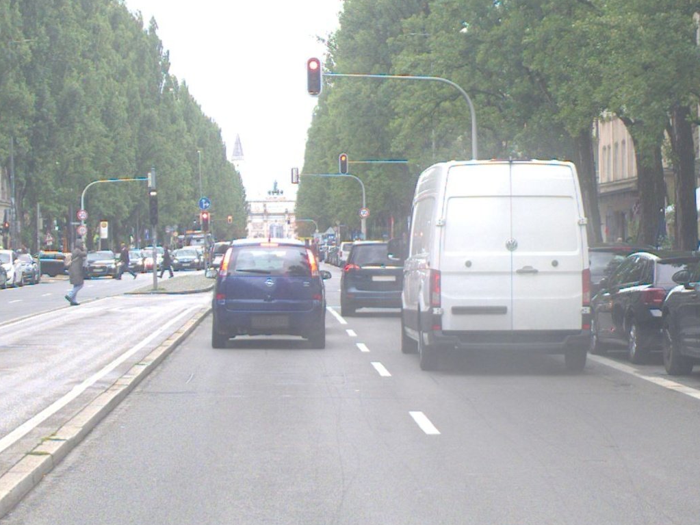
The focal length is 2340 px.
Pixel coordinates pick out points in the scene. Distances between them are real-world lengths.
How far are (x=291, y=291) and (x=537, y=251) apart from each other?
7.17 metres

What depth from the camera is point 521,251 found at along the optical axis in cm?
2732

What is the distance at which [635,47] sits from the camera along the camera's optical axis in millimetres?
51074

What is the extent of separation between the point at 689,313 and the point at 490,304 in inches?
94.7

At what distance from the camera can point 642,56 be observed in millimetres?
50731

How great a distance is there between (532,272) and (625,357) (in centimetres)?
432

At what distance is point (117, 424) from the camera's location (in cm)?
1922

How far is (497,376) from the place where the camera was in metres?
26.8

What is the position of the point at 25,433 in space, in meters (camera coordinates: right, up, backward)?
(-2.42, -1.27, -17.46)

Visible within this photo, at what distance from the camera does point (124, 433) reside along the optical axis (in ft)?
60.9

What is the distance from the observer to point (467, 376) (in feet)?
88.1

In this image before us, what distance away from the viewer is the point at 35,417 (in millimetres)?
18967

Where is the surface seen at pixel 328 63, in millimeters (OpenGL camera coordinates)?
(-543, 5115, -60681)

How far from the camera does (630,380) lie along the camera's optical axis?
26.3m

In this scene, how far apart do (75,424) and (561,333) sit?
10216mm

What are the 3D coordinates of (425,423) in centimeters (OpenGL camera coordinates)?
(64, -136, -2004)
